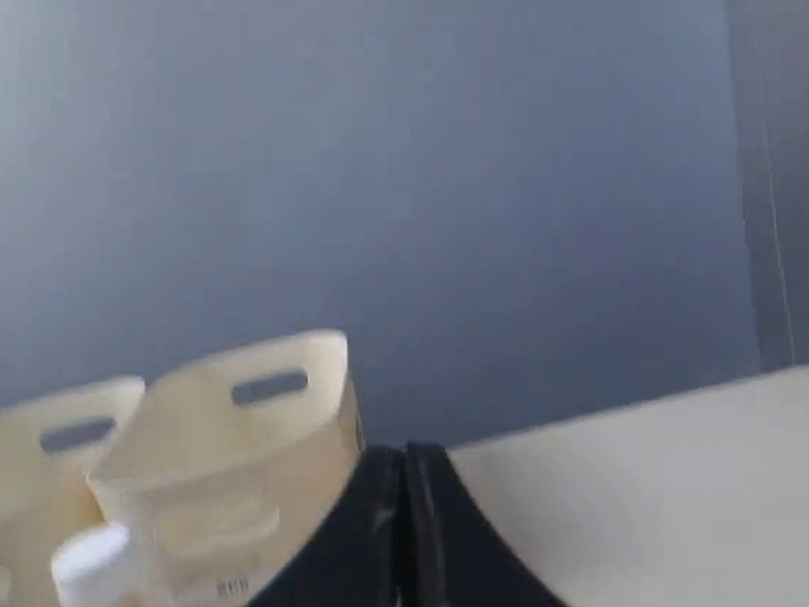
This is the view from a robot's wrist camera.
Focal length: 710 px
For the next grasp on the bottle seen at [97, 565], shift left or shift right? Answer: left
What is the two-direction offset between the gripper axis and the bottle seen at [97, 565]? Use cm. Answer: left: 14.5cm; down: 16.4cm
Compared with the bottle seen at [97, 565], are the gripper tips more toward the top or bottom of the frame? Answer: top
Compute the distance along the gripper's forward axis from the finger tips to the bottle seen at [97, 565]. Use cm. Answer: 17.7cm
